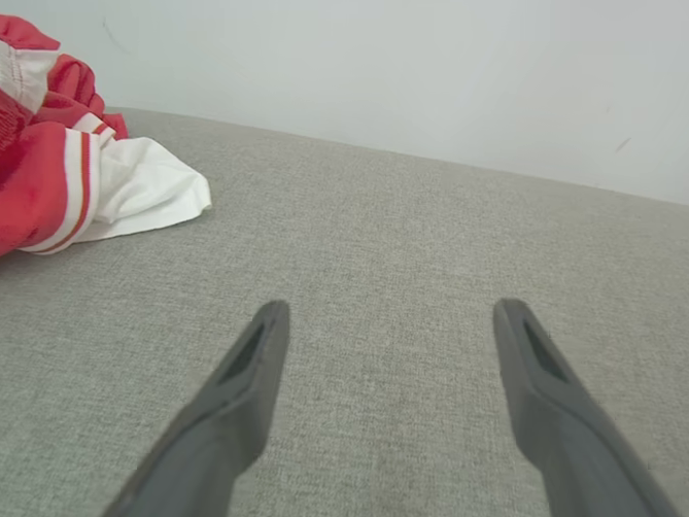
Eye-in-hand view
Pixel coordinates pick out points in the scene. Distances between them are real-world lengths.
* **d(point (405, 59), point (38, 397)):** 49.0 centimeters.
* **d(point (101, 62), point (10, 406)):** 52.4 centimeters.
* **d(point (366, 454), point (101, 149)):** 20.7 centimeters.
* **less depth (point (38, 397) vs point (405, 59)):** Point (38, 397).
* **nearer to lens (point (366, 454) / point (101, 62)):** Point (366, 454).
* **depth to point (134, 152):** 30.4 centimeters.
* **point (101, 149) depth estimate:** 27.2 centimeters.
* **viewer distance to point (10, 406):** 19.0 centimeters.
